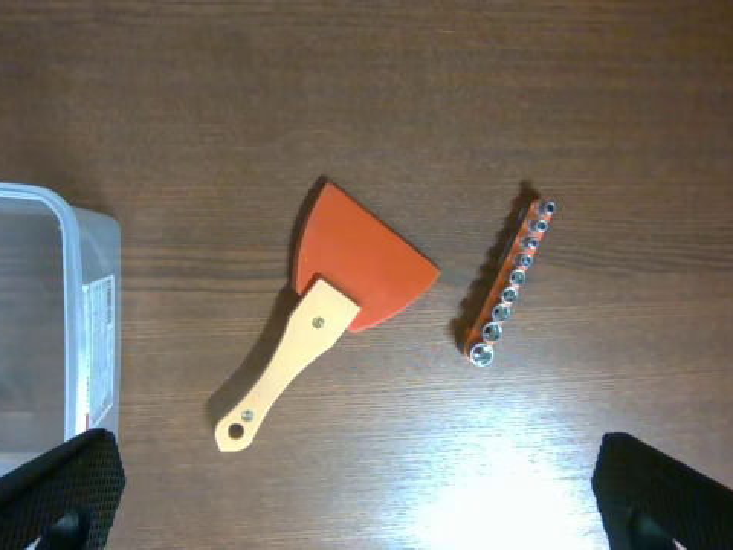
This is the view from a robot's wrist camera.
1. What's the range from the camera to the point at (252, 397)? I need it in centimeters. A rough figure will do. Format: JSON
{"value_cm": 32}
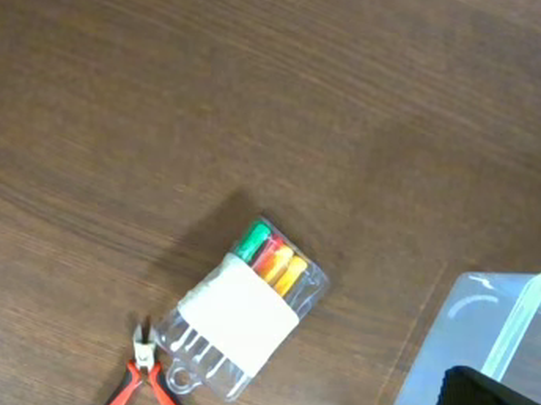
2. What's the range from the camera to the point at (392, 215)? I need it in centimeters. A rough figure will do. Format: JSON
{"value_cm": 39}
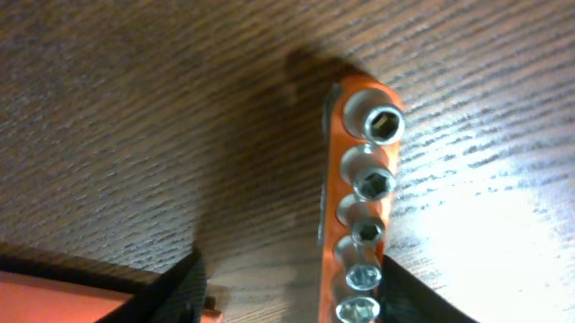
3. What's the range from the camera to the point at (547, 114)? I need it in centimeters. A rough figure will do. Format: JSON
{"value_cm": 8}
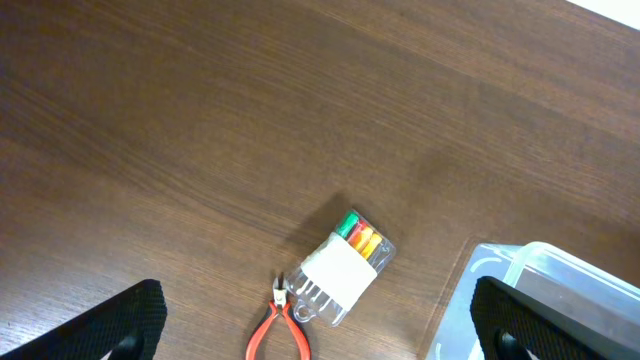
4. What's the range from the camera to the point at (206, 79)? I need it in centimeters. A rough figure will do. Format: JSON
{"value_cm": 38}
